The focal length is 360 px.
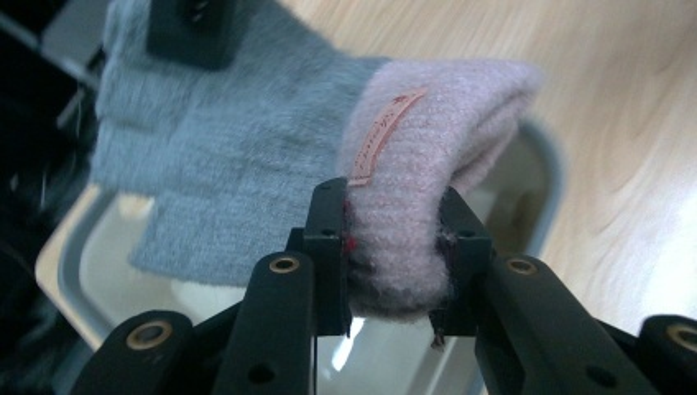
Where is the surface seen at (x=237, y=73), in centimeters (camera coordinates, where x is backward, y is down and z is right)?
(-15.5, -5.4, -4.8)

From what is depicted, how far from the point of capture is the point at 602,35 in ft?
0.823

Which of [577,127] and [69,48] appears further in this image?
[69,48]

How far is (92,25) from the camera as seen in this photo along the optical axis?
127.8cm

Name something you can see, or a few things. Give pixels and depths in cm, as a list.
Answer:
- grey knit glove (222, 155): 14.8 cm

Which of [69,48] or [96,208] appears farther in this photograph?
[69,48]

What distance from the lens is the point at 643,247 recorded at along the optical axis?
19.5 cm

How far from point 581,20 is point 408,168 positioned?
0.853 ft

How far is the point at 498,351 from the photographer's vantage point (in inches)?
2.62

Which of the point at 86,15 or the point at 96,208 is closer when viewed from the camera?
the point at 96,208

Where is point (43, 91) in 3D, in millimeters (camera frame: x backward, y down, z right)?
(-1284, -386, -1106)

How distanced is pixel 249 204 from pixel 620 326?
0.198 m

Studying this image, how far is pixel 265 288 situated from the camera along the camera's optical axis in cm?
6.4

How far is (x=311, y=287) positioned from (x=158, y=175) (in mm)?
115

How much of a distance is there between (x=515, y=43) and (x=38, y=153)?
1792 mm

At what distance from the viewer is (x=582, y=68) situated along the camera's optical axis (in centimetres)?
24.7

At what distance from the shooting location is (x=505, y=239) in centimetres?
22.1

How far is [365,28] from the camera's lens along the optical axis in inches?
13.60
